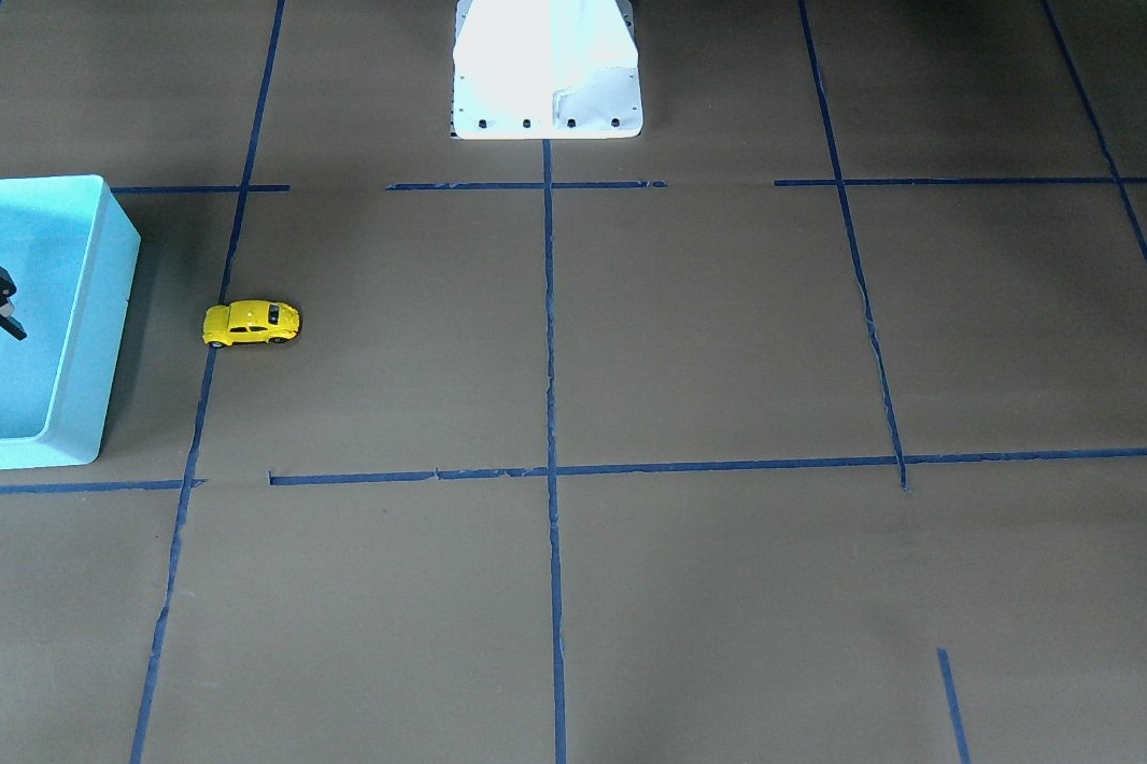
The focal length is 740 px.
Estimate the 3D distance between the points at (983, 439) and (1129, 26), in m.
0.808
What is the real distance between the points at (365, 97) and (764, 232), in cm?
58.8
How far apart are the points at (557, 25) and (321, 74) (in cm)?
36.7
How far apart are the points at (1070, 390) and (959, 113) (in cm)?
43.8
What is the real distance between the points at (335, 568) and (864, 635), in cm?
55.9
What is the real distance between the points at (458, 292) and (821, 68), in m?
0.647
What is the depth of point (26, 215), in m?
0.902
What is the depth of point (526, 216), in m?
0.975
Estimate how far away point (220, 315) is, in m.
0.863
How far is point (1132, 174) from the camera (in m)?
1.054
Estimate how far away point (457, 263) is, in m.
0.940
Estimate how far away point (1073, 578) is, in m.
0.810
